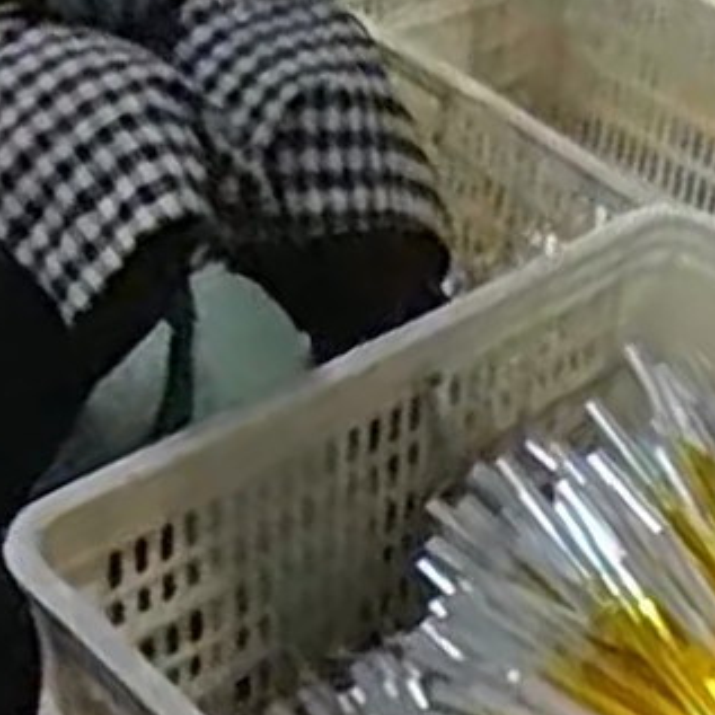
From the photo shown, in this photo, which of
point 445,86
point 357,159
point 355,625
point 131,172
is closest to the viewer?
point 131,172

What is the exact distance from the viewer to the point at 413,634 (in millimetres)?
1018

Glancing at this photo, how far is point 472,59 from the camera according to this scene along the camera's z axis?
1.526 meters

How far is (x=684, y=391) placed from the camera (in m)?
1.085

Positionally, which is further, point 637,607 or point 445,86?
point 445,86

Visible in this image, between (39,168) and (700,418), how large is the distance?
17.97 inches

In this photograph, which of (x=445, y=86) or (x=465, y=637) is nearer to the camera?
(x=465, y=637)

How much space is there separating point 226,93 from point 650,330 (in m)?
0.330

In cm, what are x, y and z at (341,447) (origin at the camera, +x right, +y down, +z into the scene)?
(-0.9, 5.2, 96.3)

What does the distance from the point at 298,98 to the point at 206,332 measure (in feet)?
1.269

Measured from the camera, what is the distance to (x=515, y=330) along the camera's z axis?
1.028 meters

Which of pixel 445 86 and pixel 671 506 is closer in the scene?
pixel 671 506

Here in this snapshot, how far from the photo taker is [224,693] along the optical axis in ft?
3.312

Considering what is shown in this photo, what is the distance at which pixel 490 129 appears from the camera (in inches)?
51.73

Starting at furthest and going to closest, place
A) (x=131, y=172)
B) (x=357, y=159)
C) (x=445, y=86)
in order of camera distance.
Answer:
(x=445, y=86)
(x=357, y=159)
(x=131, y=172)

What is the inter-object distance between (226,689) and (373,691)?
9.3 cm

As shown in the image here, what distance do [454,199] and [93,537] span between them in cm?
59.5

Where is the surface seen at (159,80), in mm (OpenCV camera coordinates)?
(-105, -147, 899)

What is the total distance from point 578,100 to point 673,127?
0.145 meters

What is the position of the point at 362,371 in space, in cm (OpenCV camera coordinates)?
(0.3, 0.8, 95.7)

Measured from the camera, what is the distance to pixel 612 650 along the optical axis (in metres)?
0.997

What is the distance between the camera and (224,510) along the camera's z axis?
923 mm

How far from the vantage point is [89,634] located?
2.590 feet
